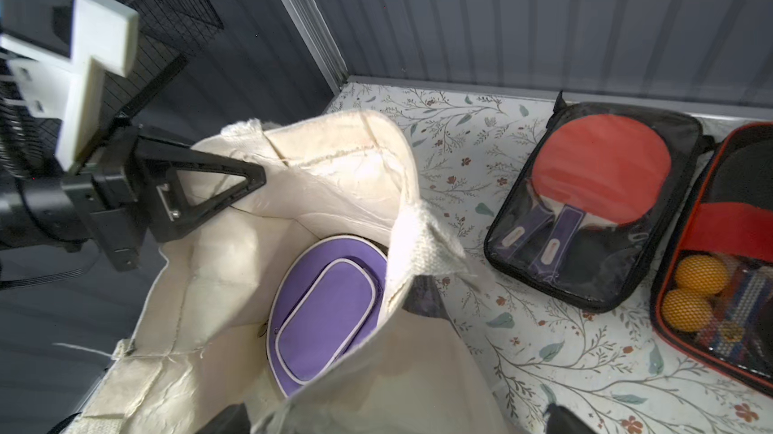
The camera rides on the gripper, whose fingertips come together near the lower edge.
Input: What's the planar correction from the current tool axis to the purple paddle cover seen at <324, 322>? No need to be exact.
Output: Left: 9 centimeters; down: 12 centimeters
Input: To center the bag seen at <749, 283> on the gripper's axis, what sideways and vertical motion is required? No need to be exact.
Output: Right: 33 centimeters; down: 6 centimeters
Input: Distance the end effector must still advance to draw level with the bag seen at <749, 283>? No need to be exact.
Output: 18 centimeters
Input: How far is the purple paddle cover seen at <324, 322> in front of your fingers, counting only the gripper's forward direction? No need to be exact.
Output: 20 centimeters
